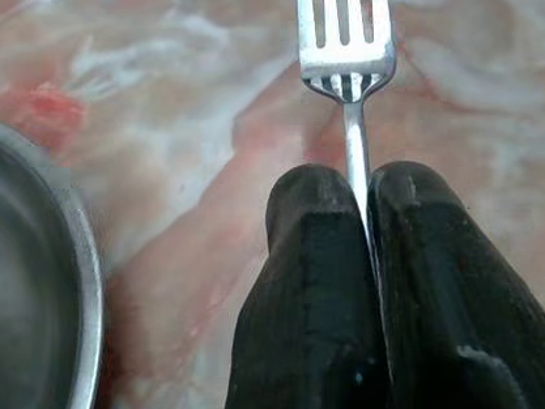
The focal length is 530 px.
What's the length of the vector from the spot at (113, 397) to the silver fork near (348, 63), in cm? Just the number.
11.9
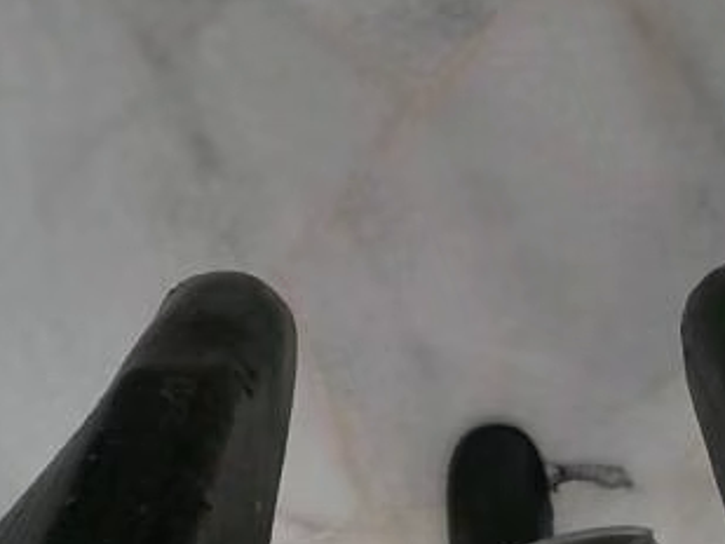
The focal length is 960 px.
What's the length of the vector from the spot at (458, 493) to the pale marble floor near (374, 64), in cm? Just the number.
30.3
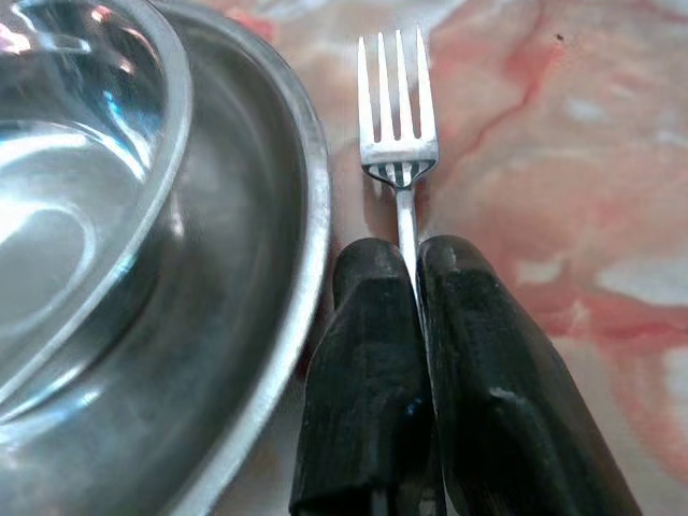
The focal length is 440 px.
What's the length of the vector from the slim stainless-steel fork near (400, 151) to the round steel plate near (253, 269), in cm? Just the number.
5.8
